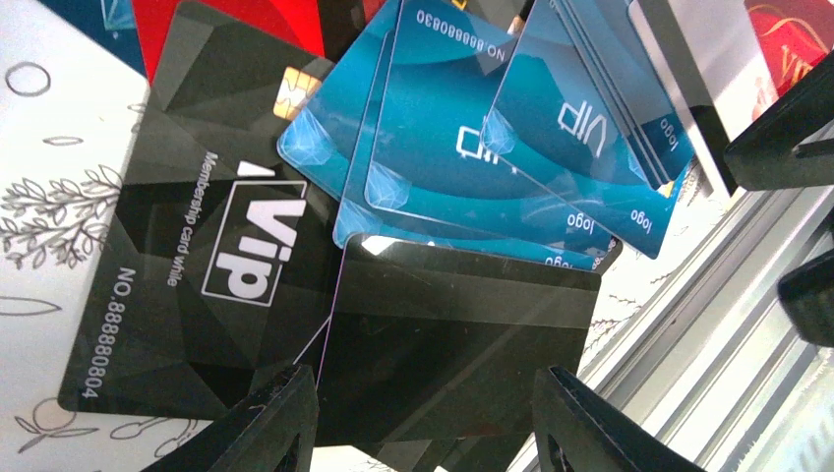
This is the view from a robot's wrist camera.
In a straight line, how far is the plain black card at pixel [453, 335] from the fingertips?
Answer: 2.3 cm
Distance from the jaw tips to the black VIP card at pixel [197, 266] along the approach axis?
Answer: 0.7 cm
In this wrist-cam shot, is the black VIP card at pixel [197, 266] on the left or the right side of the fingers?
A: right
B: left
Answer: B
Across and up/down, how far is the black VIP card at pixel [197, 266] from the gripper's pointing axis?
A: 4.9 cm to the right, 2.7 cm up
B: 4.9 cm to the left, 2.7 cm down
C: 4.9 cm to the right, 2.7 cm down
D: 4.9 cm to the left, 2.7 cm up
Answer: D
